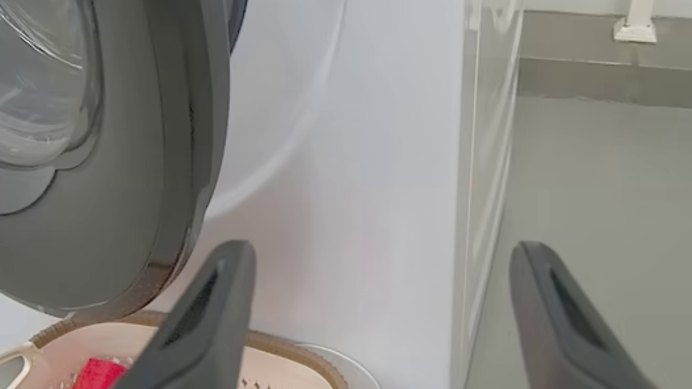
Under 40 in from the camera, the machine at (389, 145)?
yes
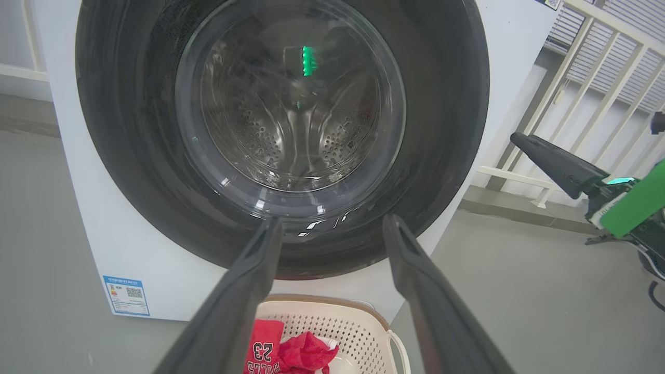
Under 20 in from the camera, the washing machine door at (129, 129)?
yes
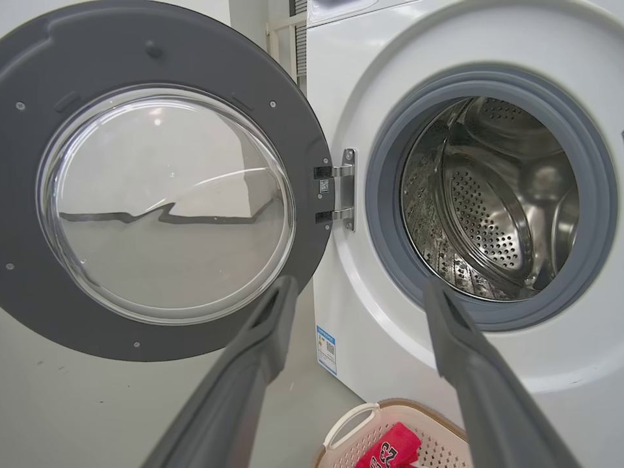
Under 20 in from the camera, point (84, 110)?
yes
